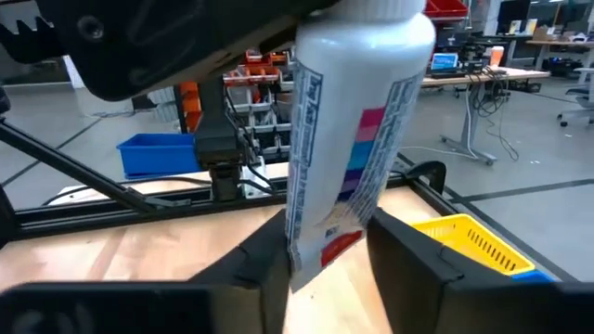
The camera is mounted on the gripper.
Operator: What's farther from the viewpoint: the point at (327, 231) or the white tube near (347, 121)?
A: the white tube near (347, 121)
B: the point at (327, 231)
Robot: B
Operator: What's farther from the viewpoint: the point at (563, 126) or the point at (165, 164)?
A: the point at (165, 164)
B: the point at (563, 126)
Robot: B
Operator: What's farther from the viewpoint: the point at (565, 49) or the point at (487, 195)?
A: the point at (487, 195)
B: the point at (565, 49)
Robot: B
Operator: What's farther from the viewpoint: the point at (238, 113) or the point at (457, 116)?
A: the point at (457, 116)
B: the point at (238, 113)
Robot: A
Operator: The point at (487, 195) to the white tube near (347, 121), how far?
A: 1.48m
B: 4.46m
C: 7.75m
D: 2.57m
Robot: D
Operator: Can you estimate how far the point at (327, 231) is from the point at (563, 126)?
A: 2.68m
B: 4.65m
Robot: B
